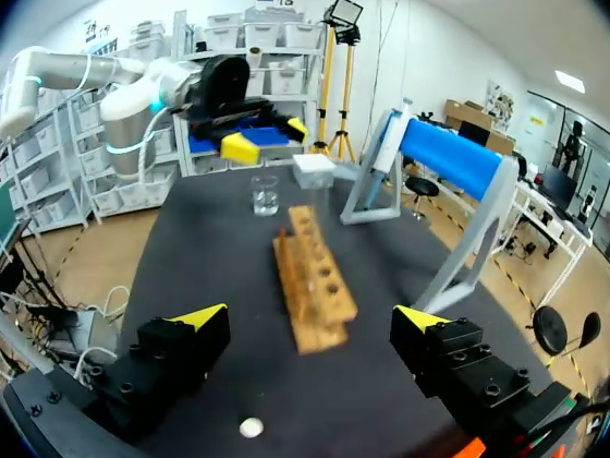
<question>Tell me the distance from the camera to the surface at x=337, y=144. (in meters)</question>
<answer>2.49 metres</answer>
<question>I'm trying to figure out if the surface at x=167, y=225 or the surface at x=283, y=85 is closer to the camera. Which?</question>
<answer>The surface at x=167, y=225</answer>
<question>Camera-to-surface at x=428, y=216 range? (in meters)</question>
<answer>2.07 metres</answer>
<question>What is the distance between the camera and the surface at x=283, y=405? (in meters)</question>
<answer>0.22 metres</answer>
